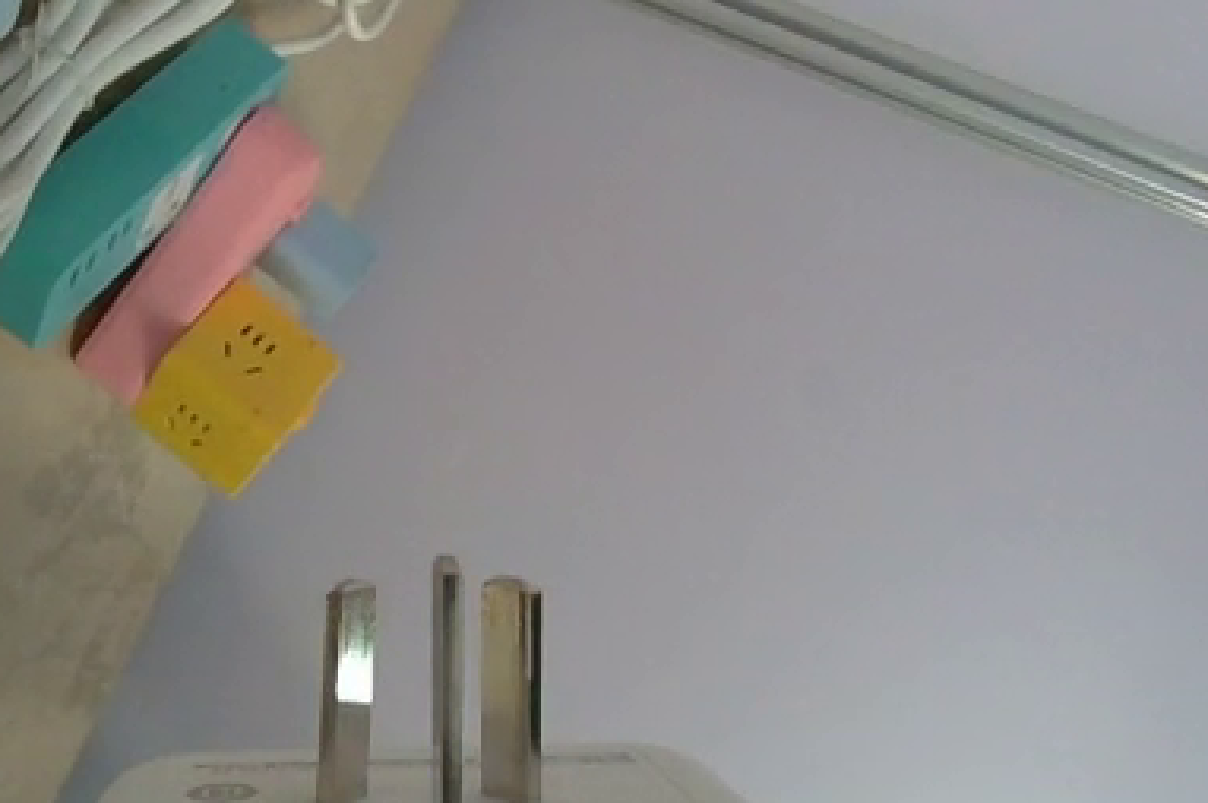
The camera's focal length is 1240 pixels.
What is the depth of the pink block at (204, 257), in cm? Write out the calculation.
True size ≈ 13.4 cm
Endpoints: (104, 390), (299, 133)
Size in pixels = √((299 - 104)² + (390 - 133)²) = 323 px
Distance from the camera = focal length × true size / size in pixels = 1240 × 13.4 / 323 = 51.4 cm
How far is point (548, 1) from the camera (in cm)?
86.4
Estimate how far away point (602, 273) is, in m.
0.831
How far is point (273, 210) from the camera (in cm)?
51.4
